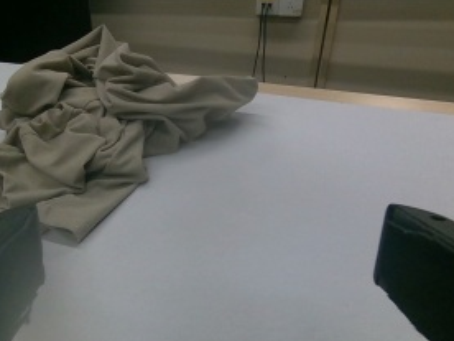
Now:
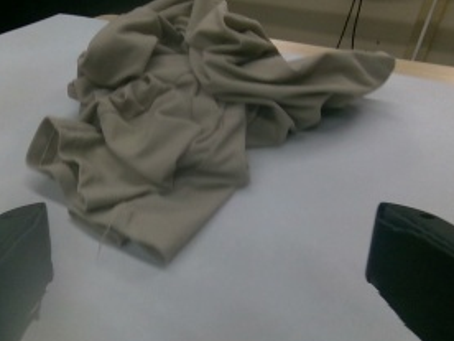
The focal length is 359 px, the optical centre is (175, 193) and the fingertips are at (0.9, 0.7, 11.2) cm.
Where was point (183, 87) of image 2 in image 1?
[91, 111]
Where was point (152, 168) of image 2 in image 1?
[65, 173]
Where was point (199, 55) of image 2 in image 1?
[103, 85]
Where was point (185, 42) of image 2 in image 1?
[93, 76]
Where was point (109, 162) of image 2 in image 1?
[31, 174]
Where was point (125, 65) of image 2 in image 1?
[41, 96]
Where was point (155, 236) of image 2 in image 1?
[68, 223]
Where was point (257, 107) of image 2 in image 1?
[153, 123]
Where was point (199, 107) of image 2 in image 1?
[105, 125]
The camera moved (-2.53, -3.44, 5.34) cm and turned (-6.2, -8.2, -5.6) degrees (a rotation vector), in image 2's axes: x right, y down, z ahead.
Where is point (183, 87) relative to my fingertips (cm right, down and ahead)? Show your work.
Match in image 1: (91, 111)
Lens distortion: small
With the camera's turn undone = (91, 111) rotated by (6.2, 8.2, 5.6) degrees = (152, 66)
Parallax in x = 152 - 183 = -31 px
Pixels from centre = 152 - 175 = -23 px
Depth = (focal length * move right - pixels from centre * move ahead) / parallax = (359 * (-2.53) - (-23) * 5.34) / (-31) = (-908.27 - (-122.82)) / (-31) = -785.45 / (-31) = 25.3 cm
Right of the camera = (x - centre x) * depth / focal length = (183 - 175) * 25.3 / 359 = 0.6 cm
Down from the camera = (y - centre y) * depth / focal length = (87 - 193) * 25.3 / 359 = -7.5 cm
Offset = (right, down, depth) - fingertips = (0.6, -7.5, 25.3) - (0.9, 0.7, 11.2) = (-0.3, -8.2, 14.1) cm
Between the fingers? no
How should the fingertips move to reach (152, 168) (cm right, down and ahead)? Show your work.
Match in image 1: (65, 173)
Lens distortion: small
With the camera's turn undone = (65, 173) rotated by (6.2, 8.2, 5.6) degrees = (122, 127)
Parallax in y = 127 - 168 = -41 px
Pixels from centre = 127 - 193 = -66 px
Depth = (focal length * move down - pixels from centre * move ahead) / parallax = (359 * (-3.44) - (-66) * 5.34) / (-41) = (-1234.96 - (-352.44)) / (-41) = -882.52 / (-41) = 21.5 cm
Right of the camera = (x - centre x) * depth / focal length = (152 - 175) * 21.5 / 359 = -1.4 cm
Down from the camera = (y - centre y) * depth / focal length = (168 - 193) * 21.5 / 359 = -1.5 cm
Offset = (right, down, depth) - fingertips = (-1.4, -1.5, 21.5) - (0.9, 0.7, 11.2) = (-2.3, -2.2, 10.3) cm
Between the fingers? no
